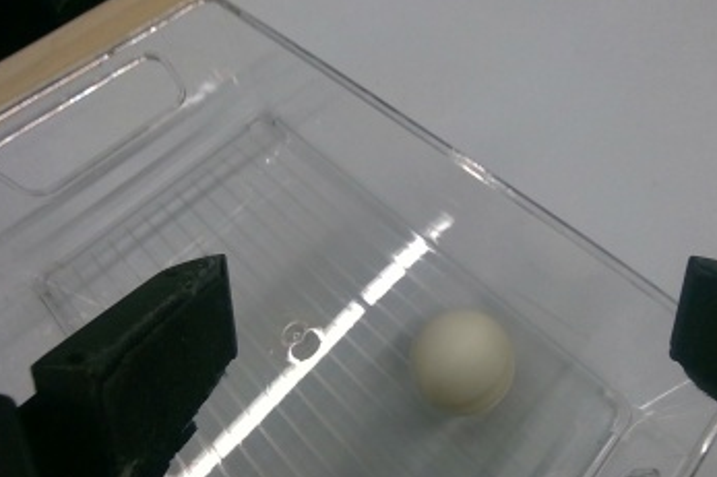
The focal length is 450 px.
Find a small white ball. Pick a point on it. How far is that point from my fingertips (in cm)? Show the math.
Where the fingertips would meet: at (451, 271), depth ≈ 11.4 cm
Small white ball: at (463, 350), depth ≈ 18.6 cm
Forward = object depth - fingertip depth = 18.6 - 11.4 = 7.2 cm
Right of the fingertips ≈ 1.1 cm
Down from the fingertips ≈ 3.7 cm
Total distance = √(forward² + right² + down²) = √(7.2² + 1.1² + 3.7²) = 8.2 cm
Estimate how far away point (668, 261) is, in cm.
22.1
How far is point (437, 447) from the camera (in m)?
0.187
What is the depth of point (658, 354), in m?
0.201
